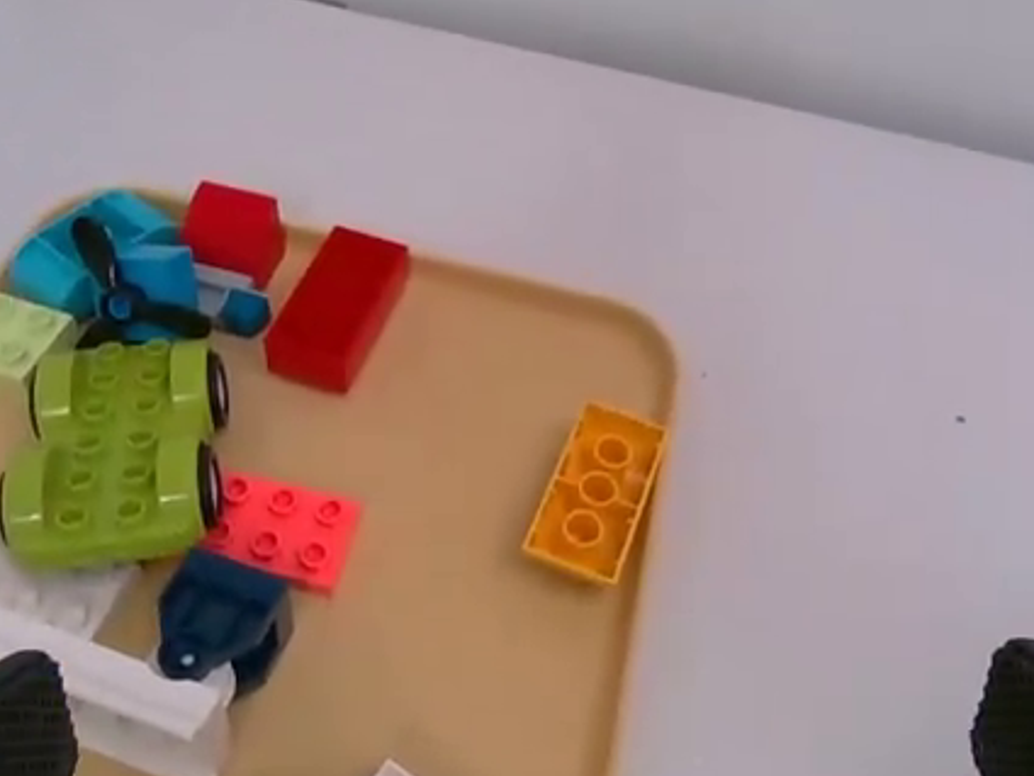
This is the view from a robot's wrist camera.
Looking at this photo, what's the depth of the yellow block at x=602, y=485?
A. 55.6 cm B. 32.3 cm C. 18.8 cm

B

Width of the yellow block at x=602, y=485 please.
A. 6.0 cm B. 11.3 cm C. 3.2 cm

C

